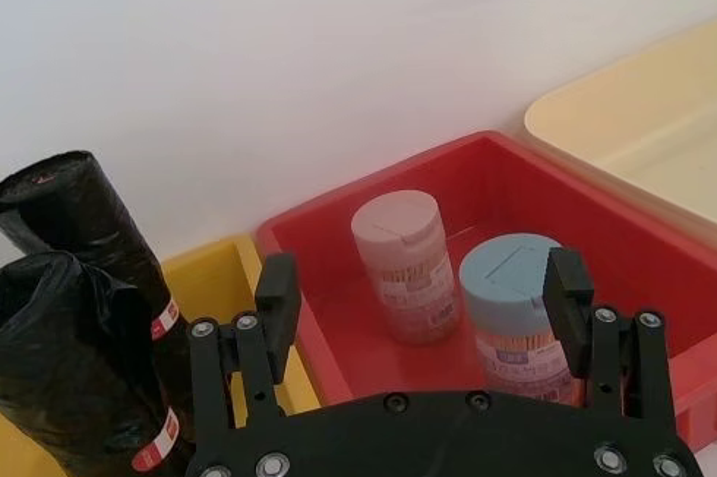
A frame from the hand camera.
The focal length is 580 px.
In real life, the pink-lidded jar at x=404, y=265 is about 9.1 centimeters long.
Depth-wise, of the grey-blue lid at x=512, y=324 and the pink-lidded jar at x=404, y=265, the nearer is the grey-blue lid.
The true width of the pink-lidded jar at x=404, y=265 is 4.6 centimeters.
